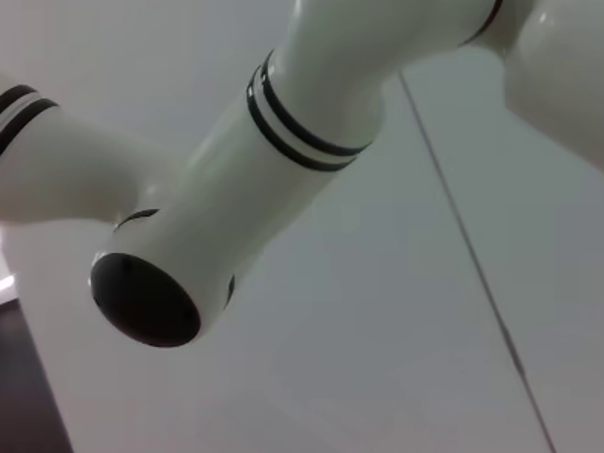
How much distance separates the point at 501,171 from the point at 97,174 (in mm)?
451

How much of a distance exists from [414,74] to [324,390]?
0.987 ft

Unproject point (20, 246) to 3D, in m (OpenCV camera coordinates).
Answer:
(-0.253, 0.017, 0.856)

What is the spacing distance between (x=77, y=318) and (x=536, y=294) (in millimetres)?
418

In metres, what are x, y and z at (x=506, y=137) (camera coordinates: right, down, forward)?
(0.189, -0.082, 0.833)

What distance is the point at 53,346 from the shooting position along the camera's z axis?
33.71 inches

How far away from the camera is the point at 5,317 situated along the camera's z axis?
2422 millimetres

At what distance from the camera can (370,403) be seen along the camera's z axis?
0.844m

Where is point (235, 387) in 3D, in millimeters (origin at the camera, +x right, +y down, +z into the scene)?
(-60, 145, 848)

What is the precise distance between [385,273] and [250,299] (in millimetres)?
125

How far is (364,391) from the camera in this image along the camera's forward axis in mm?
845

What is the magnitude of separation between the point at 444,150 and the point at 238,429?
315 millimetres

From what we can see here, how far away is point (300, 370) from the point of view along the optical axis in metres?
0.846

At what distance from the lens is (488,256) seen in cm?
83.9

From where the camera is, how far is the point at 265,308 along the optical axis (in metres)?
0.845

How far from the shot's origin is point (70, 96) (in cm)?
83.4

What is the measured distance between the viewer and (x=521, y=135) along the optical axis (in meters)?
0.837

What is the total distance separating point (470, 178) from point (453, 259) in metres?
0.077
